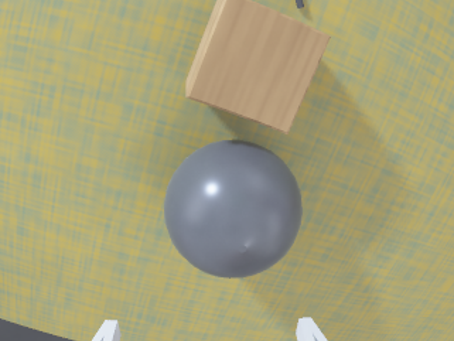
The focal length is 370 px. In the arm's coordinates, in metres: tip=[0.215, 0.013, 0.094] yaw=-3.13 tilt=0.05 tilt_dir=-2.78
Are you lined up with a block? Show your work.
Block: pixel (255, 62)
Where the gripper would land: (202, 250)
Offset right in the image ≈ 0.024 m
Offset up in the image ≈ 0.080 m
Image right, in the arm's axes = (cos(yaw), sin(yaw)) = (cos(-3.13), sin(-3.13)) = (-1.000, -0.012)
Image up, in the arm's axes = (-sin(yaw), cos(yaw)) = (0.012, -1.000)
Move = offset right × image right + offset up × image up = 0.024 × (-1.000, -0.012) + 0.080 × (0.012, -1.000) = (-0.023, -0.080) m
Target = tip + move = (0.215, 0.013) + (-0.023, -0.080) = (0.192, -0.067) m
Distance to move = √((-0.023)² + (-0.080)²) = 0.083 m
Lined up (within 0.02 m)? 0.083 ≥ 0.02, so no
